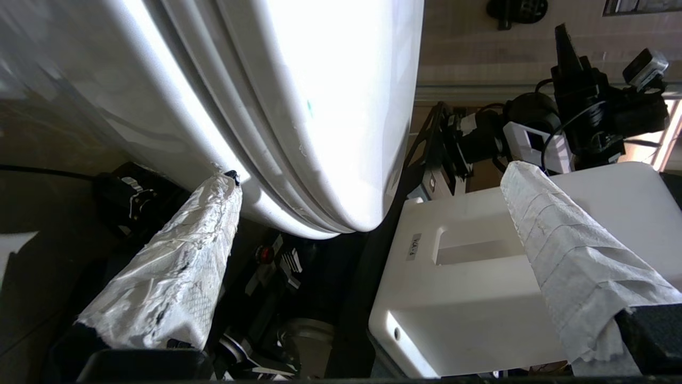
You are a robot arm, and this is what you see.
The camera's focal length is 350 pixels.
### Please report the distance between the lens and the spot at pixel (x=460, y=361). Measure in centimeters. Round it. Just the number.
37

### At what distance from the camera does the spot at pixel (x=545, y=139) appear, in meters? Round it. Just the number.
0.54

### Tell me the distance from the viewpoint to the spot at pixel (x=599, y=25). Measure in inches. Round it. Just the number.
52

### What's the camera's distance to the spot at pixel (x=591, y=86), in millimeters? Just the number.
494

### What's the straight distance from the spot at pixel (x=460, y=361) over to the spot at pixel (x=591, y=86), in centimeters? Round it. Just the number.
42

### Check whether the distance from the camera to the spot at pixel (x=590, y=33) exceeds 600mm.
yes

